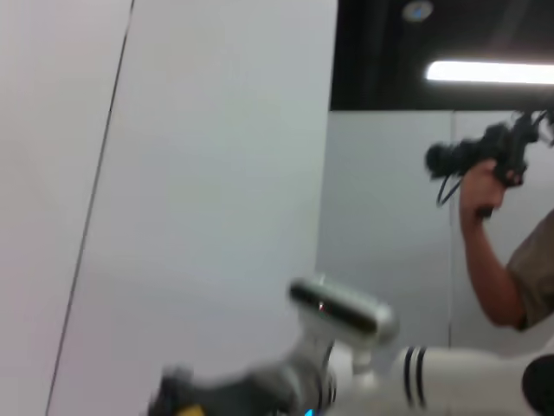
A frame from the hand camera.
Tell me how far into the scene point <267, 298> sits, measured from the camera. [centimetres] Digits only.

82.8

Next, the distance between point <282, 79> and point <226, 258>. [centimetres] Digits only.

33.9

Depth-wise, point <422, 99> or point <436, 278>: which comes first?

point <436, 278>

Point <282, 79> or point <21, 198>, which one's closer?

point <21, 198>

How far would I have to move to get from point <436, 278> to point <460, 300> in a straight line? [centimetres] Digits only.

7.9

Can you tell how far point <226, 258> is from the camera? [centimetres] Digits only.

83.7

Tell me the distance from the viewpoint to point <460, 300>. [centimetres] Digits only.

135.5

How far apart are point <422, 99> and point <267, 298> in real space, point to point? [centimetres] Digits only.

367.9

